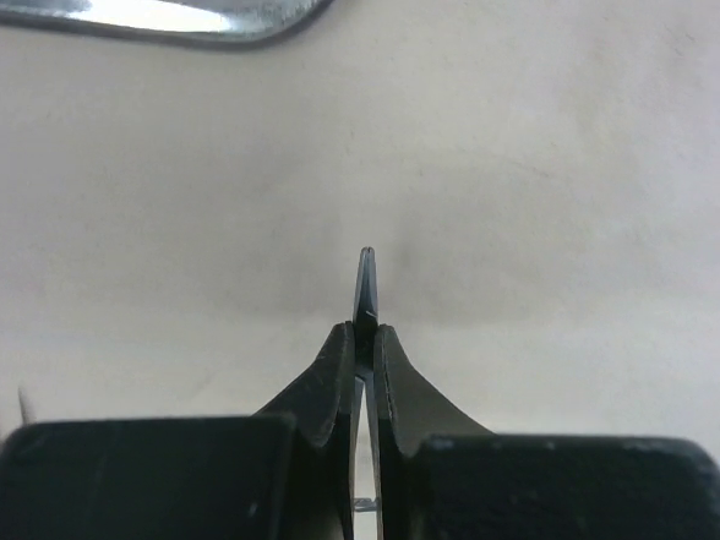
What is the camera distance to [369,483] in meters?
0.22

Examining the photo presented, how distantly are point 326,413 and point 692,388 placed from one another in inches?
7.32

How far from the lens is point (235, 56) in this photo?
0.13m

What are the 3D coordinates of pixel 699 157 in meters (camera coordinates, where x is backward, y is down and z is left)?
(-0.144, -0.034, -0.104)

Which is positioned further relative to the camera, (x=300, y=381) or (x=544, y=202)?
(x=544, y=202)

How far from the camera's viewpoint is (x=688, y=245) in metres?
0.16

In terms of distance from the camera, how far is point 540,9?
12.4cm

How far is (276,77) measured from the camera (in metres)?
0.13

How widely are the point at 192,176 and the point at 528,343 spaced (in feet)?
0.43

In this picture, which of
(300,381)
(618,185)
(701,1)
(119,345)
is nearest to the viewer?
(300,381)

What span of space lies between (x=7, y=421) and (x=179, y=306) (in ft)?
0.33

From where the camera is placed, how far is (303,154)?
0.14 metres

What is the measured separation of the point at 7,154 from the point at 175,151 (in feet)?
0.16

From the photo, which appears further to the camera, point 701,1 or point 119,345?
point 119,345

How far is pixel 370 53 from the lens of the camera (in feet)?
0.42

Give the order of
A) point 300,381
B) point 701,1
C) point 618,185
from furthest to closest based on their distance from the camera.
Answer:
point 618,185, point 701,1, point 300,381

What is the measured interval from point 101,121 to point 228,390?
106 millimetres

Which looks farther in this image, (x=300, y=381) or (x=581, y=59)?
(x=581, y=59)

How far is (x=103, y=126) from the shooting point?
0.14 m

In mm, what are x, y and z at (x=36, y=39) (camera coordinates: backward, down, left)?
(-125, -59, 83)

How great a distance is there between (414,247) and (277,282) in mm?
48

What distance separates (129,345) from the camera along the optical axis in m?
0.18

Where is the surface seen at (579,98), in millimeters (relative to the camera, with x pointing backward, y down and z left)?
(-135, -49, -62)
